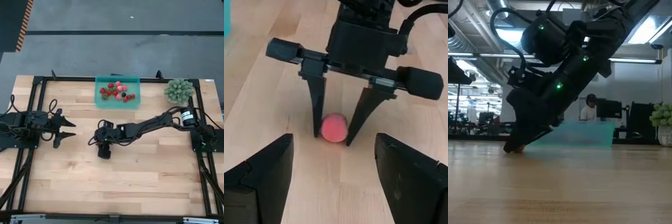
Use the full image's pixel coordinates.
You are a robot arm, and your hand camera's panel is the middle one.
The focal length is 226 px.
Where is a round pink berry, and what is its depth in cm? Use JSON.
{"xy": [333, 129], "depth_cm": 25.6}
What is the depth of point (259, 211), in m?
0.064
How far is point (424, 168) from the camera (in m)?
0.070
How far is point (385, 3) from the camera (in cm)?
21.8
